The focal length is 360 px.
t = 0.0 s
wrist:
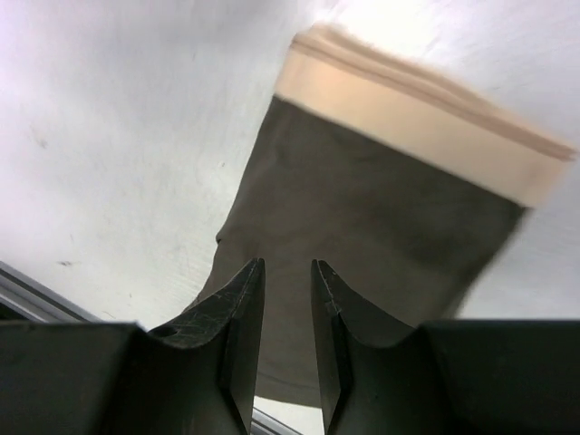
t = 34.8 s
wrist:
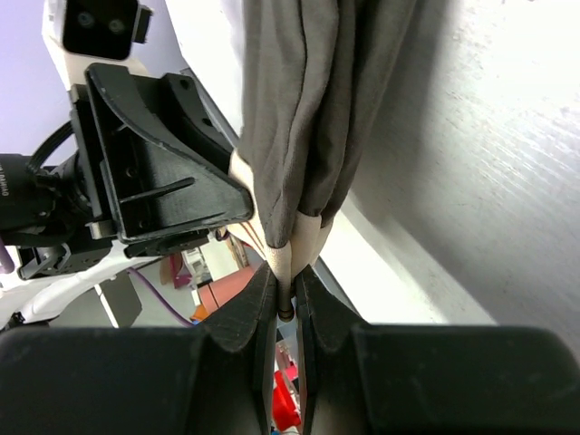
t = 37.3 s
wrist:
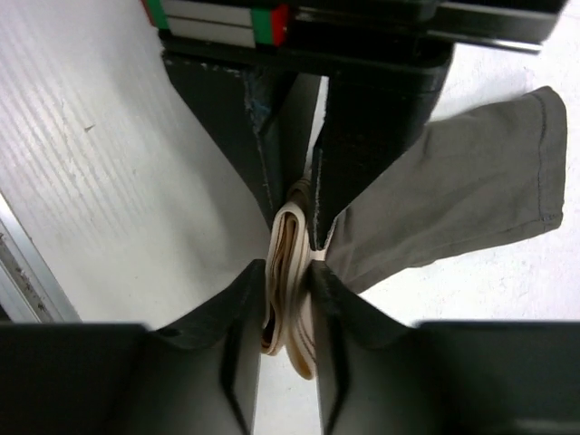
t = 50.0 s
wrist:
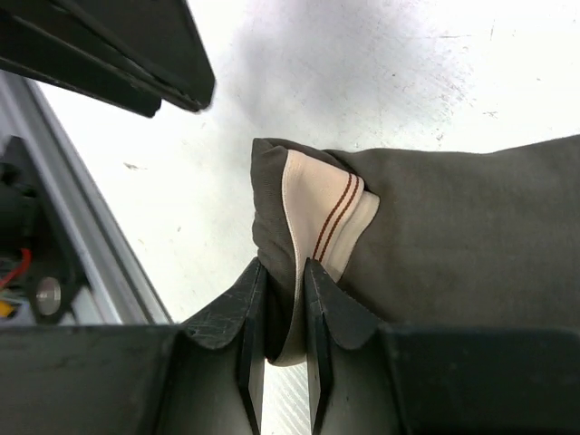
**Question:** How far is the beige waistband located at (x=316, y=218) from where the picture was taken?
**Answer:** 140 mm.

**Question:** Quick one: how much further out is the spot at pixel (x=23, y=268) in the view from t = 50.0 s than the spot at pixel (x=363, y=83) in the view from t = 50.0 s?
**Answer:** 143 mm.

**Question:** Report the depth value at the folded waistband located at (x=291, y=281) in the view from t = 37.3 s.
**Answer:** 134 mm.

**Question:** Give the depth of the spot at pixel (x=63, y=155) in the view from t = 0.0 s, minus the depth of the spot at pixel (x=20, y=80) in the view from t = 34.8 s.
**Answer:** -266 mm.

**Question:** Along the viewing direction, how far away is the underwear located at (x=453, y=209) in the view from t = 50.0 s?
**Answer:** 135 mm.

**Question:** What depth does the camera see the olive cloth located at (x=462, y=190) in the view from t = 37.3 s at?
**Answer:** 217 mm.

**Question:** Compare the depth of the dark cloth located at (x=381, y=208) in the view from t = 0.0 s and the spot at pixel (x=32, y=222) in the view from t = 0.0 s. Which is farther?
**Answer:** The spot at pixel (x=32, y=222) in the view from t = 0.0 s.

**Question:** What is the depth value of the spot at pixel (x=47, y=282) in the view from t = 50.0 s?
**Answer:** 291 mm.

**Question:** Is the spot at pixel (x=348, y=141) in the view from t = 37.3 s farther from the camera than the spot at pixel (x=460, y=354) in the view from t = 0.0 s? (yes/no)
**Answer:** Yes.

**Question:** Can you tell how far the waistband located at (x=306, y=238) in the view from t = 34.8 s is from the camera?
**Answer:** 123 mm.

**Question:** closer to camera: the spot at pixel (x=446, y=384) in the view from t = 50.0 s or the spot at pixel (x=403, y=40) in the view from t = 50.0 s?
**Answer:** The spot at pixel (x=446, y=384) in the view from t = 50.0 s.

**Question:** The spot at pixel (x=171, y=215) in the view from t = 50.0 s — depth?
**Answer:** 228 mm.

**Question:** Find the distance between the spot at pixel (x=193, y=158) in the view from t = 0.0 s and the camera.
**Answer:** 248 mm.

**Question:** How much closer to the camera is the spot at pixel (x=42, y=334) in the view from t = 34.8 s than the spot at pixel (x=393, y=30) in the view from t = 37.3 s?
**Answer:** 32 mm.

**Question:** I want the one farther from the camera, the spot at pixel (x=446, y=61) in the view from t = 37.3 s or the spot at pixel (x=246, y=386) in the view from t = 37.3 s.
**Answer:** The spot at pixel (x=246, y=386) in the view from t = 37.3 s.

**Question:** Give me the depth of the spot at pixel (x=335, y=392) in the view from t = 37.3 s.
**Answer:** 74 mm.

